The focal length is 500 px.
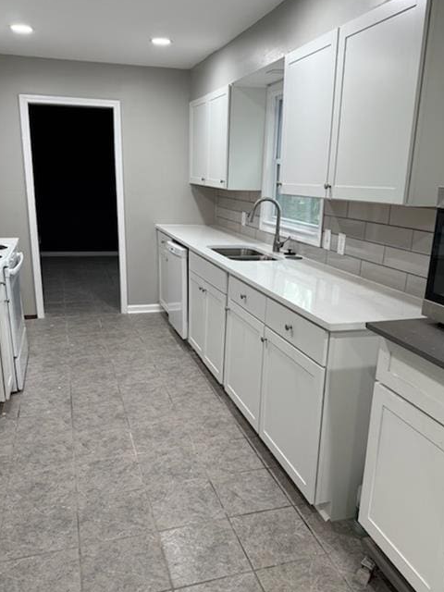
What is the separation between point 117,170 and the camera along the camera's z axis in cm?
500

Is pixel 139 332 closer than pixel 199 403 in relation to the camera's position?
No

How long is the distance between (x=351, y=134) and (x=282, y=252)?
133 centimetres

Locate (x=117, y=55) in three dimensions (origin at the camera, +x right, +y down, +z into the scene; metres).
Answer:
(-0.90, -2.09, 4.46)

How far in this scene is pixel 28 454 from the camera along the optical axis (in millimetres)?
2613

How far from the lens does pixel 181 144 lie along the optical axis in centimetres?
515

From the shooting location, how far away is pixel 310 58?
2.54m

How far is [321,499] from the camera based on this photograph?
2063 mm

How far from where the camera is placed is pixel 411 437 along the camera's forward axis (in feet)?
5.07

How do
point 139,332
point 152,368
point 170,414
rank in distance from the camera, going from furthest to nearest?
point 139,332 > point 152,368 > point 170,414

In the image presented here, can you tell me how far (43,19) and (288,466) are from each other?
129 inches

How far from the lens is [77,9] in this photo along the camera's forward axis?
3.24 m

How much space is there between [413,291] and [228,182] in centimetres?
212

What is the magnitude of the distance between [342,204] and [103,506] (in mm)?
1990

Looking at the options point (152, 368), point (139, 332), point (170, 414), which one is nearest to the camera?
point (170, 414)

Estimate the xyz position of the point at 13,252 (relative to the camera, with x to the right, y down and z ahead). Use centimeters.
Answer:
(-150, -31, 365)

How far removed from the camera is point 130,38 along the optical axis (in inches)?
154

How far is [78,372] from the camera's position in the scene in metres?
3.71

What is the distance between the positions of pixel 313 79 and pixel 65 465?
2296 mm

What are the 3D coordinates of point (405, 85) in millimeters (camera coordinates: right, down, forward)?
(678, -775, 1877)

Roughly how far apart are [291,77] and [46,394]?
247 centimetres

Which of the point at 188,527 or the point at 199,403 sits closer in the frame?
the point at 188,527
